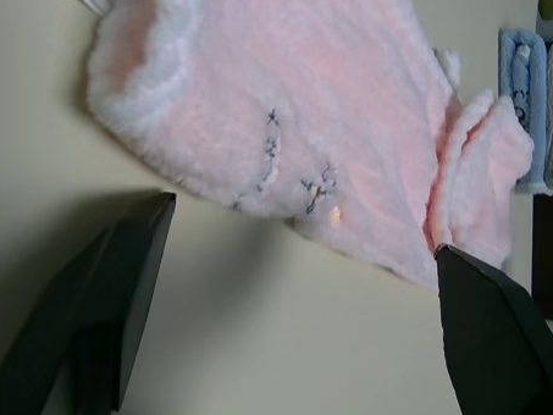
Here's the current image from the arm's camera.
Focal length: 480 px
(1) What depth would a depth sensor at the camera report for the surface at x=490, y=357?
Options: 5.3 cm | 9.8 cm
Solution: 9.8 cm
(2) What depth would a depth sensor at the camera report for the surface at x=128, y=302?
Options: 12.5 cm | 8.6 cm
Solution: 8.6 cm
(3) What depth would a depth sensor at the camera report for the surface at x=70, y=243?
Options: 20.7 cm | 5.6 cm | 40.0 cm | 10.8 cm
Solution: 10.8 cm
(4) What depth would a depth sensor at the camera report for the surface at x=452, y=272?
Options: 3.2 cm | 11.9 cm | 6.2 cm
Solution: 11.9 cm
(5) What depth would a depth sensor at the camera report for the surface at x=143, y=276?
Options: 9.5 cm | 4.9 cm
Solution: 9.5 cm
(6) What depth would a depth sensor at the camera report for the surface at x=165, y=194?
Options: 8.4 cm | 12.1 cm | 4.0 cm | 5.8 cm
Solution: 12.1 cm
